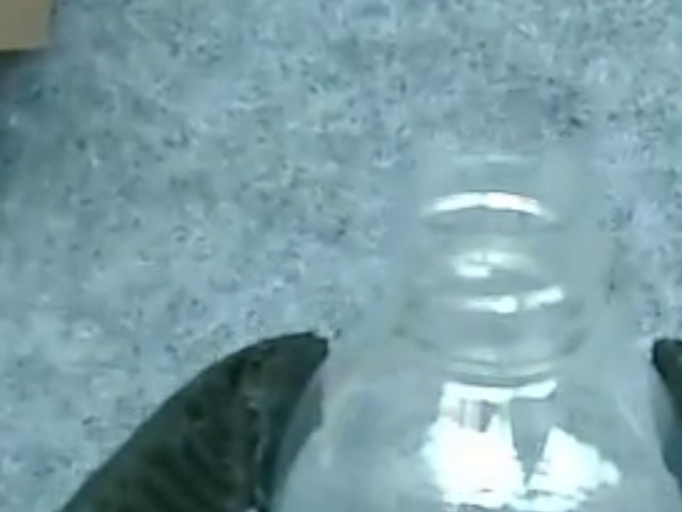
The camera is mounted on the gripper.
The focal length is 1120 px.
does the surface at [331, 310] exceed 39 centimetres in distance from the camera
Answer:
Nope.
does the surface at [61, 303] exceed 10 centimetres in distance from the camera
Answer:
Yep.
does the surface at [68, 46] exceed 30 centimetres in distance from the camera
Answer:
Nope.
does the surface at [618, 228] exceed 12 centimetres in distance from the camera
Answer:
Yep.
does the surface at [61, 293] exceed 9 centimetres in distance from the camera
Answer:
Yep.
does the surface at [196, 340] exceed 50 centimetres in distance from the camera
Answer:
Nope.
